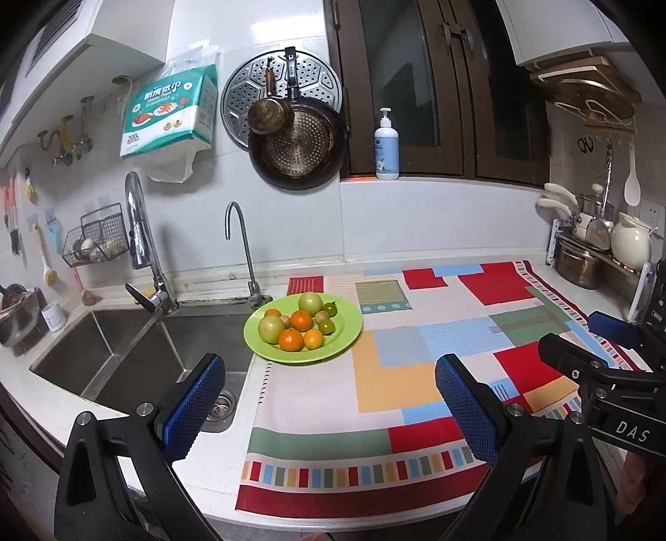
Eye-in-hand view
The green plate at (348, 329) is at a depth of 44.6cm.
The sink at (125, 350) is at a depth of 45.4cm.
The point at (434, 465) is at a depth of 21.3cm.
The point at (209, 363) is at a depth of 9.2cm.
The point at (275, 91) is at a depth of 46.3cm.
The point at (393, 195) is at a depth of 59.0cm.
